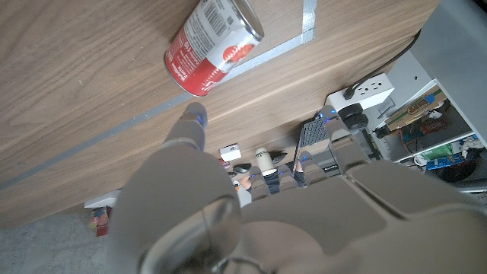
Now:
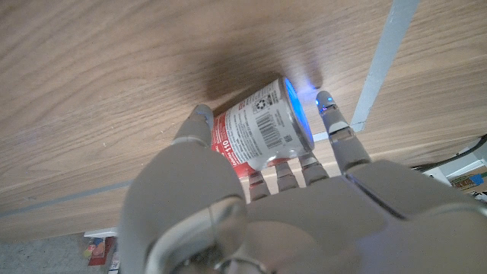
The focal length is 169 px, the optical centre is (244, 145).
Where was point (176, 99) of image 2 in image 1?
[137, 15]
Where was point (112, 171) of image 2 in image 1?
[96, 117]
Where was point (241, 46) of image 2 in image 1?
out of view
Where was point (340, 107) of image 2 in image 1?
[289, 12]
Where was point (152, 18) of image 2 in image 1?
out of view
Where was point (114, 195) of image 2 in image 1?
[103, 149]
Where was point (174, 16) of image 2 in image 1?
out of view
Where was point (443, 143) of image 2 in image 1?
[385, 48]
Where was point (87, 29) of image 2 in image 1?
out of view
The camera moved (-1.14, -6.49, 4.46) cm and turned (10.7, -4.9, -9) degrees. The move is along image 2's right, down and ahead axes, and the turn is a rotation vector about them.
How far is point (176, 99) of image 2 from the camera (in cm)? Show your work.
In image 1: (137, 15)
Lens distortion: small, but non-square pixels can throw off triangulation
Depth ≈ 16.7 cm
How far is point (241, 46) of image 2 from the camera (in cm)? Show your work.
In image 1: out of view, so can't triangulate
Depth ≈ 13.1 cm
